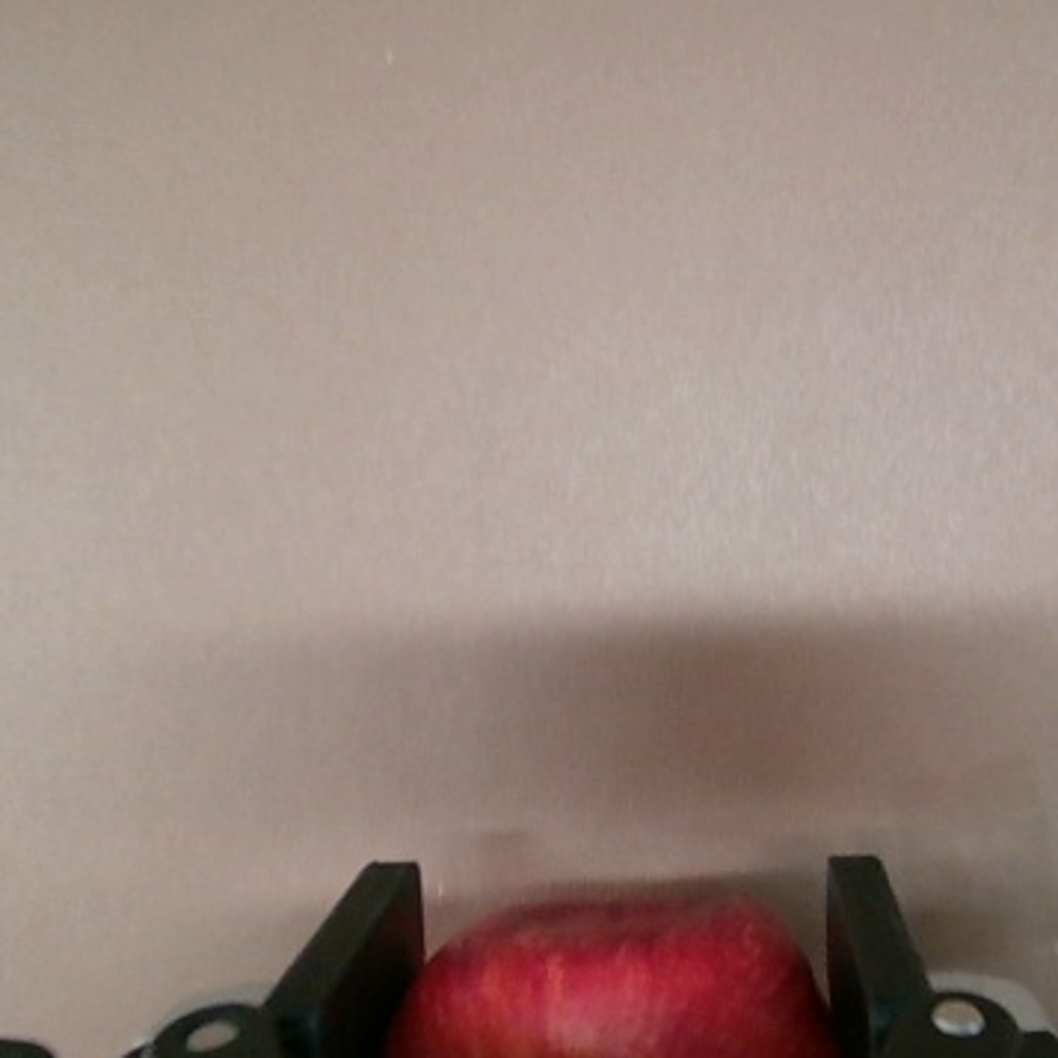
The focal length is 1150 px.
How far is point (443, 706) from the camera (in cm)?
18.7
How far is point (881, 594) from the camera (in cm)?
18.3
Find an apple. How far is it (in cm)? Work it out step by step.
Location: (603, 1047)
Opposite edges: (392, 1040), (834, 1040)
Size in the image = 834 - 392 = 442 px
Actual size: about 5.3 cm
Depth = focal length * actual size / size in the image = 1150 * 5.3 / 442 = 13.8 cm
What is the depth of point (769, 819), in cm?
18.2
